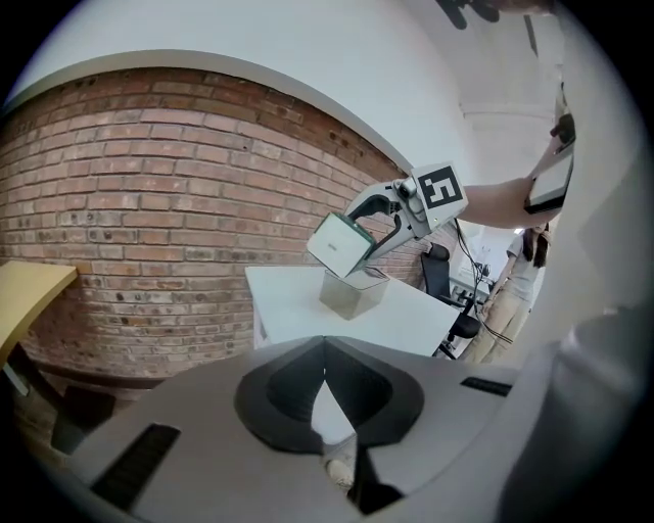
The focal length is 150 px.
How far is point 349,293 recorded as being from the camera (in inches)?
14.90

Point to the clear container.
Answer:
(353, 291)

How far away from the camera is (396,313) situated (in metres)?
0.492

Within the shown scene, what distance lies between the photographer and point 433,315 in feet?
1.711

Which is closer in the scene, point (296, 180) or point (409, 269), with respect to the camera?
point (296, 180)

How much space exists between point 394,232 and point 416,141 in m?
0.938

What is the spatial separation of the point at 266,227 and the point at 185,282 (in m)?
0.381

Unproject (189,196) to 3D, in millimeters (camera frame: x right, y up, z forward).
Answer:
(-455, 216, 391)

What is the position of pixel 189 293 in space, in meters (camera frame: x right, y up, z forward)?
(-0.531, -0.125, 0.479)

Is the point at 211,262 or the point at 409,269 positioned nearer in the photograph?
the point at 211,262

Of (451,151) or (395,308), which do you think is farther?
(451,151)

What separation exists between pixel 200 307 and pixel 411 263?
164.0cm

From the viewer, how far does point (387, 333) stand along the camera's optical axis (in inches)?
14.69

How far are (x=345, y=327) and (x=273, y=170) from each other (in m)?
0.588

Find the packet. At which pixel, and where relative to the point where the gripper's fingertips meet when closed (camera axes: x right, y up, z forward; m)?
(340, 243), offset (0.013, 0.080, 0.117)

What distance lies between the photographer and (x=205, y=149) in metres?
0.366

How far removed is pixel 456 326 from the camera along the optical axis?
1.024m

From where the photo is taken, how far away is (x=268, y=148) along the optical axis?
18.78 inches

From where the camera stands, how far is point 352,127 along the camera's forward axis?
1.832 ft
